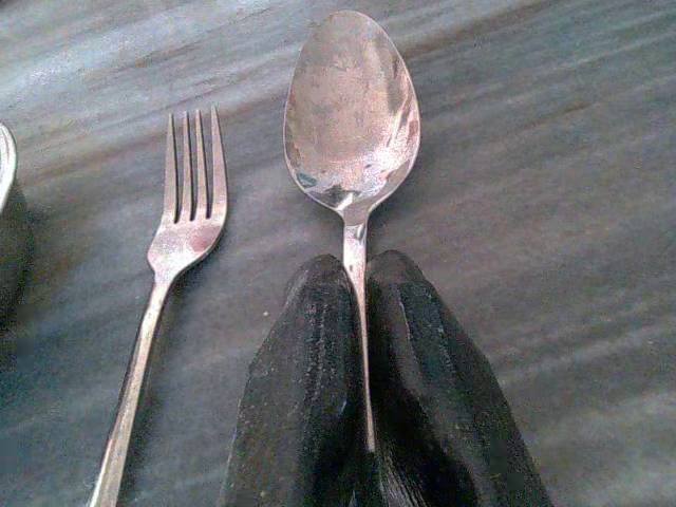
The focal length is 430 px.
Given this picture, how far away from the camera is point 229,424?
3.50 inches

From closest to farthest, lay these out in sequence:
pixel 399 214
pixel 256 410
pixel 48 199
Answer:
1. pixel 256 410
2. pixel 399 214
3. pixel 48 199

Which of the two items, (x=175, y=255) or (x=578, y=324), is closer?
(x=578, y=324)

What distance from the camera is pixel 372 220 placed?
117mm

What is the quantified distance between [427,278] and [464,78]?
79 mm

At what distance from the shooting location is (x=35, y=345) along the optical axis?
11.6 cm

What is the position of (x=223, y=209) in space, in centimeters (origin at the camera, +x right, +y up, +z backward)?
(-3.4, 1.1, -12.9)

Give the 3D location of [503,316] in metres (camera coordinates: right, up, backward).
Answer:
(0.035, -0.015, -0.090)

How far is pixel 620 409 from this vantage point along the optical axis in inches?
2.95

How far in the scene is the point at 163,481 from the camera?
0.281 ft

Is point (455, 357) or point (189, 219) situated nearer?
point (455, 357)

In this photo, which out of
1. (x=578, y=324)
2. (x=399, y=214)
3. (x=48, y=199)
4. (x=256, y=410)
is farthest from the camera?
(x=48, y=199)

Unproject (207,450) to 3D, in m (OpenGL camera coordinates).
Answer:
(-0.026, -0.042, -0.087)

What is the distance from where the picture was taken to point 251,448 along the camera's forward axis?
56mm

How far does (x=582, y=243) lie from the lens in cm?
9.6

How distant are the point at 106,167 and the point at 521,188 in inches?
5.76

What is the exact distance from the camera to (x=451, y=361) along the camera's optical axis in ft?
0.216

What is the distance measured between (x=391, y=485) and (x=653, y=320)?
2.37 inches

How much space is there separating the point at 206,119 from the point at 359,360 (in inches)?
5.12

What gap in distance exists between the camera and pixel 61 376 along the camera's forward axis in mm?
108

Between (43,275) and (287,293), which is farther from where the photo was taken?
(43,275)

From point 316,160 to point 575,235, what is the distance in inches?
2.73

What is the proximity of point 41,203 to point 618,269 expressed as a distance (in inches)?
7.25
